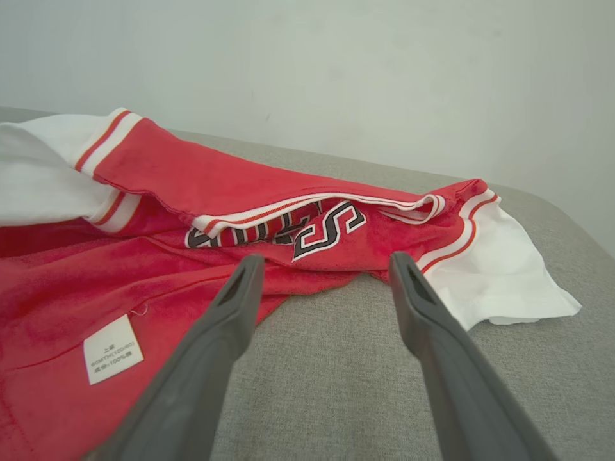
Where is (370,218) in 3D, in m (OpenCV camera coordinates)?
(0.046, -0.009, 0.228)

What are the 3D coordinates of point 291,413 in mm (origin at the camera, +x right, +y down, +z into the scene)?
(-9, 98, 162)

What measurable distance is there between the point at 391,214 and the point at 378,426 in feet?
0.458

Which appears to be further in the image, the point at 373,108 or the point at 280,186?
the point at 373,108

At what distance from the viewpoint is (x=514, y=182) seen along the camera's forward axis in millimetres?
634

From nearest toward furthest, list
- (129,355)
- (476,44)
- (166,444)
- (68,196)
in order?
(166,444), (129,355), (68,196), (476,44)

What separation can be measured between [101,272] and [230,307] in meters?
0.155

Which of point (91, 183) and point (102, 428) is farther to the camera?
point (91, 183)

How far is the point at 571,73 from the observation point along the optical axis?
0.528 metres

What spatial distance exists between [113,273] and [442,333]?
202 mm

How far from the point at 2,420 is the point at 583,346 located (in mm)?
359

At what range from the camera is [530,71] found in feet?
1.766

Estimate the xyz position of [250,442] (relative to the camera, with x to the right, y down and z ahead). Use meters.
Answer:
(-0.029, 0.106, 0.151)

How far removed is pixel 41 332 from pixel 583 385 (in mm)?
338

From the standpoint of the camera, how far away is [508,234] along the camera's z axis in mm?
245

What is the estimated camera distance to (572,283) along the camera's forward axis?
0.269 meters

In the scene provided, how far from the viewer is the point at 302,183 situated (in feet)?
0.827

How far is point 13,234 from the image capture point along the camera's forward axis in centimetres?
21.2

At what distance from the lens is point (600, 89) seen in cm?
53.0

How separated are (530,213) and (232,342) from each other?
44.7 centimetres

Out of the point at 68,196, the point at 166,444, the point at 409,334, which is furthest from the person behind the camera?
the point at 68,196

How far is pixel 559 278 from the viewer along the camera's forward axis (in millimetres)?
272

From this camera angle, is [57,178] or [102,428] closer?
[102,428]
